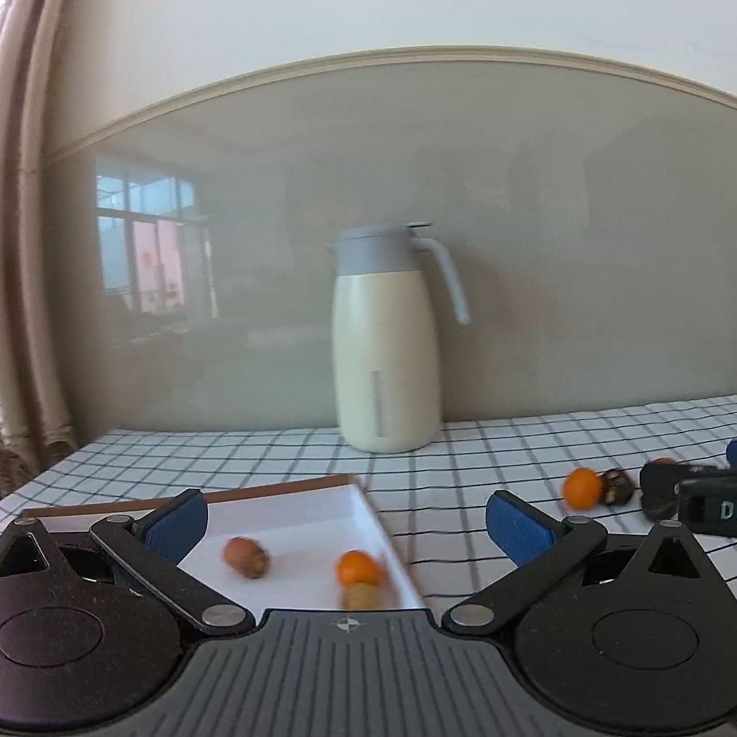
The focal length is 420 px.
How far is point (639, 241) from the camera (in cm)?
50.4
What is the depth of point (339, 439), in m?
0.572
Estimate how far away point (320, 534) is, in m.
0.354
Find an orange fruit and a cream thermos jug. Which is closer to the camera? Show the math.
Orange fruit: pixel (356, 566), depth ≈ 27.4 cm
Cream thermos jug: pixel (384, 331), depth ≈ 48.1 cm
Depths: 27.4 < 48.1
Closer: orange fruit
